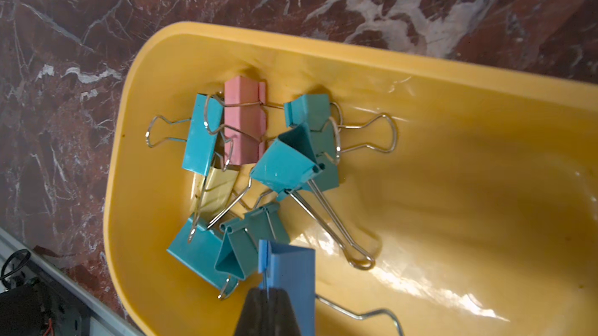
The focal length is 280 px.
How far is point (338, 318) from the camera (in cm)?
16.8
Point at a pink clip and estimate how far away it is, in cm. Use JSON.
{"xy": [242, 89], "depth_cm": 17.2}
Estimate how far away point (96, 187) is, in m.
0.311
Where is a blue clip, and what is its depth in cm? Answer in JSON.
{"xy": [258, 226], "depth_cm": 16.2}
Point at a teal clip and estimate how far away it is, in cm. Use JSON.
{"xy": [196, 254], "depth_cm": 18.3}
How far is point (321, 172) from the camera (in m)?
0.153
